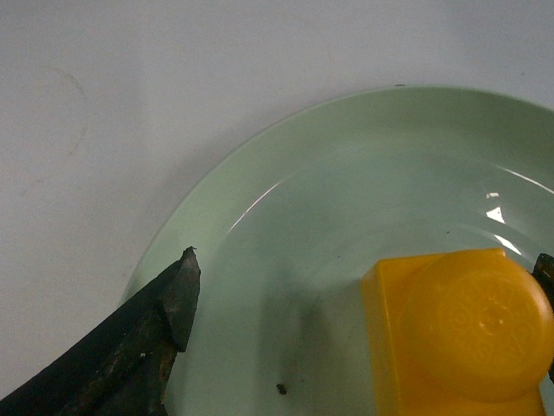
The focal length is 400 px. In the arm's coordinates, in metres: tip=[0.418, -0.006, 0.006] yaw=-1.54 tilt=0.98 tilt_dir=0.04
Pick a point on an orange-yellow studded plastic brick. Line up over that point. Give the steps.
Orange-yellow studded plastic brick: at (463, 335)
Going straight down, the gripper lands at: (355, 297)
Error right in the image ≈ 0.016 m
Error up in the image ≈ -0.017 m
Image right, in the arm's axes = (cos(yaw), sin(yaw)) = (cos(-1.54), sin(-1.54)) = (0.031, -1.000)
Image up, in the arm's axes = (-sin(yaw), cos(yaw)) = (1.000, 0.031)
Move = error right × image right + error up × image up = 0.016 × (0.031, -1.000) + (-0.017) × (1.000, 0.031) = (-0.017, -0.017) m
Target = tip + move = (0.418, -0.006) + (-0.017, -0.017) = (0.401, -0.023) m
Length of the move = √((-0.017)² + (-0.017)²) = 0.024 m
Lined up already (within 0.02 m)? 0.024 ≥ 0.02, so no
